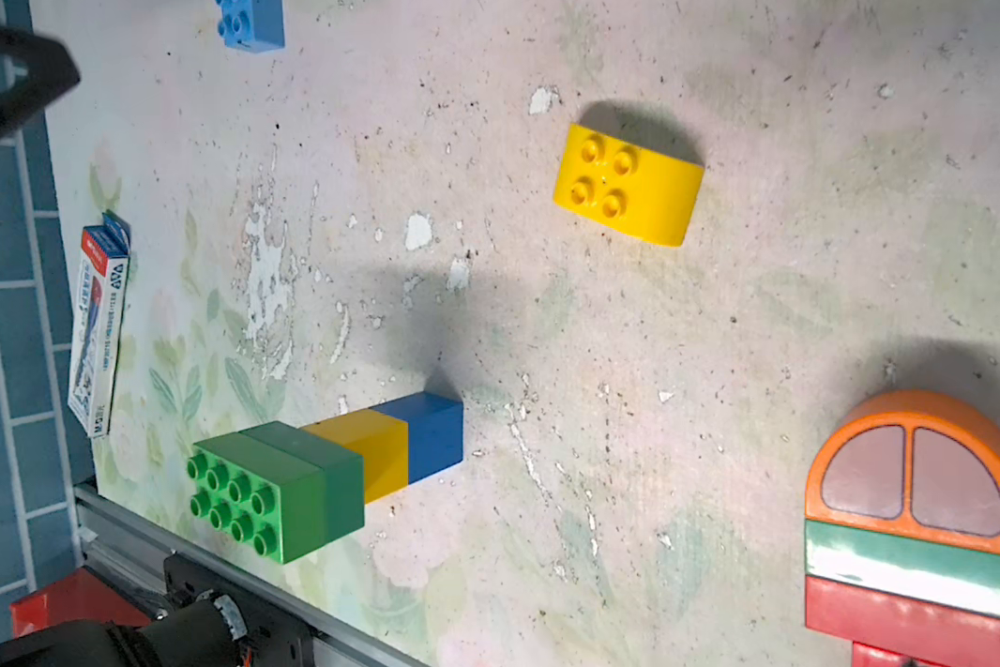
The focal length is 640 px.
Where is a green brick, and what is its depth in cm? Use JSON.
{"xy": [340, 464], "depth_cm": 26.4}
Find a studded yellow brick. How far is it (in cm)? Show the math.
Location: (628, 187)
Edge pixels: (560, 166), (692, 210)
Size in the image = √((692 - 560)² + (210 - 166)²) = 139 px
True size ≈ 5.7 cm
Depth = focal length × true size / size in the image = 640 × 5.7 / 139 = 26.2 cm
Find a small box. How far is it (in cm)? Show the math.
Location: (103, 237)
Edge pixels: (84, 429), (109, 213)
Size in the image = √((109 - 84)² + (429 - 213)²) = 217 px
True size ≈ 19.9 cm
Depth = focal length × true size / size in the image = 640 × 19.9 / 217 = 58.7 cm
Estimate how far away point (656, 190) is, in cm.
24.5
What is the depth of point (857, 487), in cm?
20.3
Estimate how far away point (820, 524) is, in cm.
21.0
